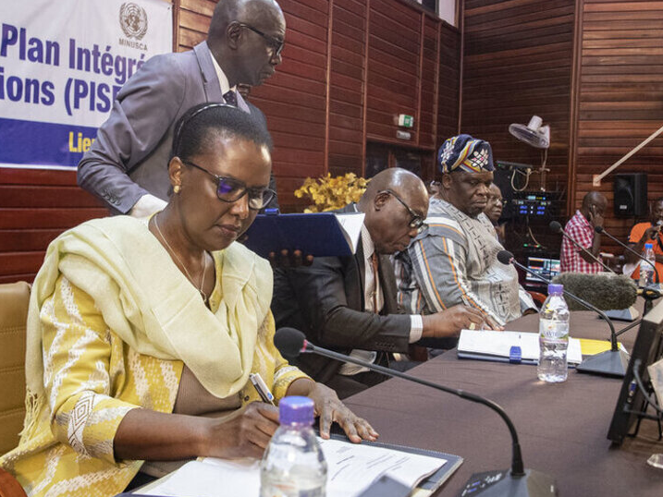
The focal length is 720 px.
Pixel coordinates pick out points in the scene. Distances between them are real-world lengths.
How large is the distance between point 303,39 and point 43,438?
520 cm

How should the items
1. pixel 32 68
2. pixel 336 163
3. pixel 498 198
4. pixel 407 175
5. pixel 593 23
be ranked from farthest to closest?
pixel 593 23 > pixel 336 163 > pixel 498 198 > pixel 32 68 > pixel 407 175

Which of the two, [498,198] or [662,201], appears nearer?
[498,198]

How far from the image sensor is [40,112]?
142 inches

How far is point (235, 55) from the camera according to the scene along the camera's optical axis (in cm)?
226

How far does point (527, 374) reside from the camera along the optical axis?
6.50ft

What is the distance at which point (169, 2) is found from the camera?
456 centimetres

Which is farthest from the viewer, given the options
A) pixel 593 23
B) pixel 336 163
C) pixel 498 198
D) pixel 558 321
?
pixel 593 23

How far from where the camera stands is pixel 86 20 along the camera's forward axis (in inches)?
152

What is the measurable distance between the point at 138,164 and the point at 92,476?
1.13 meters

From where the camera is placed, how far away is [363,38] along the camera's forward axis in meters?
6.80

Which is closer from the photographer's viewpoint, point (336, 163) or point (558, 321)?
point (558, 321)

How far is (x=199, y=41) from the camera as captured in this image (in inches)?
189

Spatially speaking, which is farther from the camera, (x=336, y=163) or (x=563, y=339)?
(x=336, y=163)

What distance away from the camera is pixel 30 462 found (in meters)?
1.29

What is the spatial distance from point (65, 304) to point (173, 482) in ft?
1.41

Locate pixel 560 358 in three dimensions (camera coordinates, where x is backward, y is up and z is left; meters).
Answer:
(-1.97, -0.30, -0.61)

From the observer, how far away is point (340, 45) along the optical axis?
650 cm

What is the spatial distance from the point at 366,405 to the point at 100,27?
3.15m

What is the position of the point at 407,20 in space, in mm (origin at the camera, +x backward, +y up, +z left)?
(-7590, 2384, -787)

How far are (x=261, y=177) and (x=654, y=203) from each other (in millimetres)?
7342

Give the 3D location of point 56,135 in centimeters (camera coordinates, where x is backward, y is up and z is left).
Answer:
(-374, 60, 145)

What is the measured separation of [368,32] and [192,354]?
6.03 meters
